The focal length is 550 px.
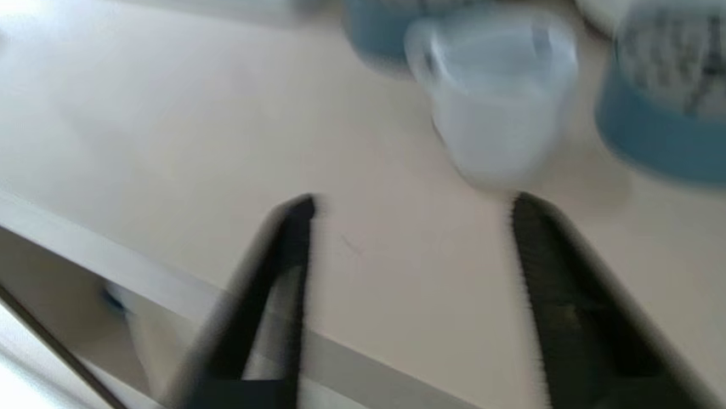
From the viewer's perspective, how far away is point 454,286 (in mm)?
298

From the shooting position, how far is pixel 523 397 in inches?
9.93

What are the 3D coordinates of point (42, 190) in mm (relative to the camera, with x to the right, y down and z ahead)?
(-224, -10, 390)

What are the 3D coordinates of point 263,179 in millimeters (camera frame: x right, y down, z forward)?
(-66, -16, 373)

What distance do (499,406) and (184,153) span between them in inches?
10.93

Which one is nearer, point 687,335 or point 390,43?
point 687,335

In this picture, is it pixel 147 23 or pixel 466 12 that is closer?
pixel 466 12

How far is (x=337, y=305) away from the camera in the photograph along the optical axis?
29.8 cm

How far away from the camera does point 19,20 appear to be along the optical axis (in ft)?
1.909

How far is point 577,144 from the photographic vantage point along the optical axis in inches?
14.37

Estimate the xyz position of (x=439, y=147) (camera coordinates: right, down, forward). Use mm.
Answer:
(52, -38, 377)

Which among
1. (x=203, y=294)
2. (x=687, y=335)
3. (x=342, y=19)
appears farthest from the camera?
(x=342, y=19)

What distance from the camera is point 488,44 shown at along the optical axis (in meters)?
0.341

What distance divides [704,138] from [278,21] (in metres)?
0.362

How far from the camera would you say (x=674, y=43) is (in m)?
0.352

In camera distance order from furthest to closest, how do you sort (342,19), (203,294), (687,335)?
(342,19) → (203,294) → (687,335)

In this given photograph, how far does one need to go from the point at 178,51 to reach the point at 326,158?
0.212 m

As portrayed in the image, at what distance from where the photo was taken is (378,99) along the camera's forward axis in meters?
0.423

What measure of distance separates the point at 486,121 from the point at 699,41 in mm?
158

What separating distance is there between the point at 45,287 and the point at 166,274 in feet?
1.775

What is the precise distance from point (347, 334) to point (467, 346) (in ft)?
0.204

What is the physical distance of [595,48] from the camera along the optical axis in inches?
17.32

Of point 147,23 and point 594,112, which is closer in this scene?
point 594,112
